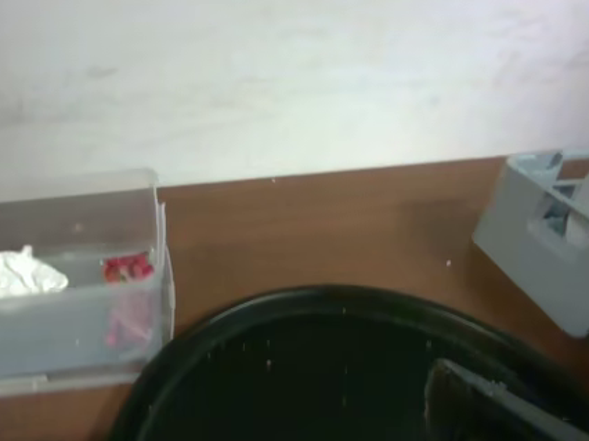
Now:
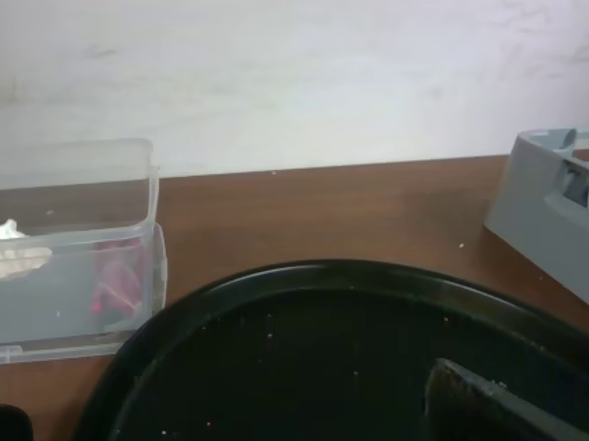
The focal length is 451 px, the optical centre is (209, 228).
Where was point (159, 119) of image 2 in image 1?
[162, 131]
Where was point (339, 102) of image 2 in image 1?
[338, 111]
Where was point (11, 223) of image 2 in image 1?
[28, 249]
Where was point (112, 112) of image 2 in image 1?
[117, 126]
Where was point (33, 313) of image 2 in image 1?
[57, 352]
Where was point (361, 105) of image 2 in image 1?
[359, 113]
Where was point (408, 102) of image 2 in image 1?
[405, 110]
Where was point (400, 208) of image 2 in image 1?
[394, 219]
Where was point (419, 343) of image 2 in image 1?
[403, 369]
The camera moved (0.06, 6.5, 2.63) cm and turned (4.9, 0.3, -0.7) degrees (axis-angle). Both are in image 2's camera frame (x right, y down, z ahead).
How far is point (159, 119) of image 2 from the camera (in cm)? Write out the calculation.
In image 1: (162, 131)
Lens distortion: small
Corrected for the turn = (162, 131) rotated by (-4.9, -0.3, 0.7) degrees = (161, 170)
Parallax in y = 170 - 119 = 51 px
Pixels from centre = 170 - 228 = -58 px
Depth = (focal length × move down - pixels from centre × move ahead) / parallax = (451 × 6.5 - (-58) × 2.63) / 51 = (2931.5 - (-152.54)) / 51 = 3084.04 / 51 = 60.5 cm
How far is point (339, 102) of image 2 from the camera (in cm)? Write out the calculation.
In image 1: (338, 111)
Lens distortion: small
Corrected for the turn = (338, 111) rotated by (-4.9, -0.3, 0.7) degrees = (334, 153)
Parallax in y = 153 - 102 = 51 px
Pixels from centre = 153 - 228 = -75 px
Depth = (focal length × move down - pixels from centre × move ahead) / parallax = (451 × 6.5 - (-75) × 2.63) / 51 = (2931.5 - (-197.25)) / 51 = 3128.75 / 51 = 61.3 cm
